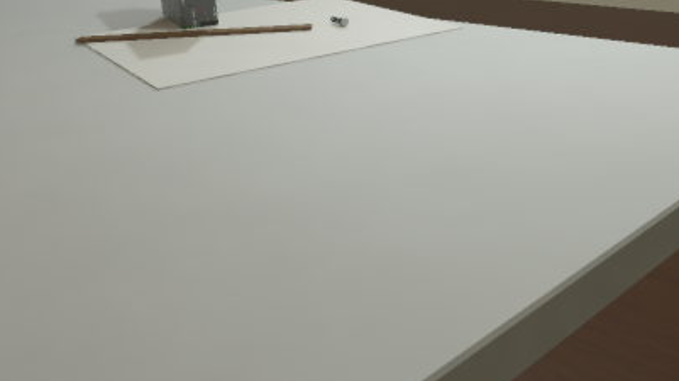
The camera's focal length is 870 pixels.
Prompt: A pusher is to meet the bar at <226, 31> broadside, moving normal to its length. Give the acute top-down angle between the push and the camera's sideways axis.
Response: About 84 degrees

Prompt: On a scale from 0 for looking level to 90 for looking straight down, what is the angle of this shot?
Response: About 22 degrees

